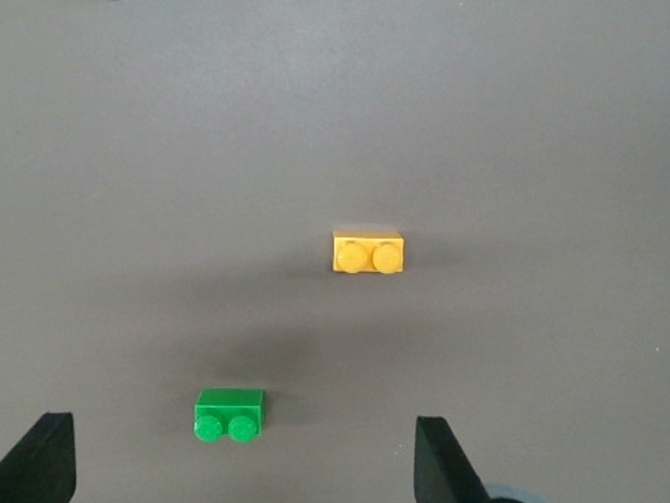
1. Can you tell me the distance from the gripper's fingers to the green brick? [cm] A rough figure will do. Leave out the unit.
40
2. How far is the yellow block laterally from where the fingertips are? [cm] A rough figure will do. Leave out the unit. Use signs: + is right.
7
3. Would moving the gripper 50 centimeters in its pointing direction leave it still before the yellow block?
no
